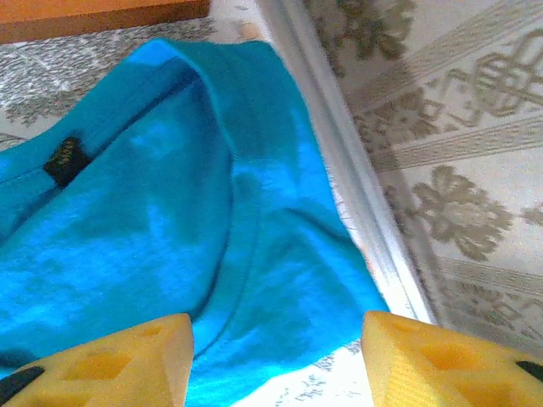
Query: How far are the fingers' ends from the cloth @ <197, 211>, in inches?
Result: about 2.9 inches
